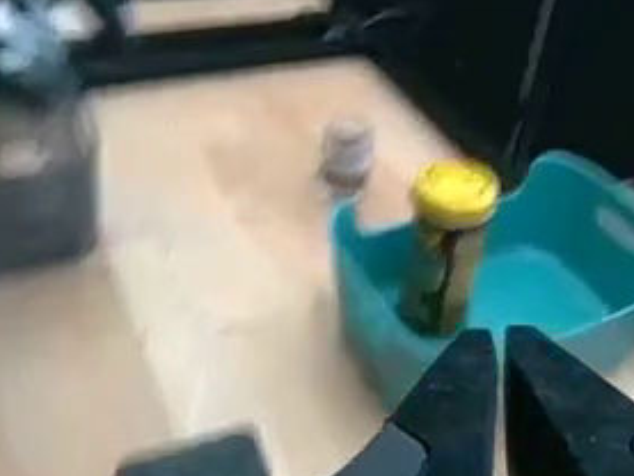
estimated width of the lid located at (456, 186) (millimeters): 48
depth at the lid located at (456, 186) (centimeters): 42
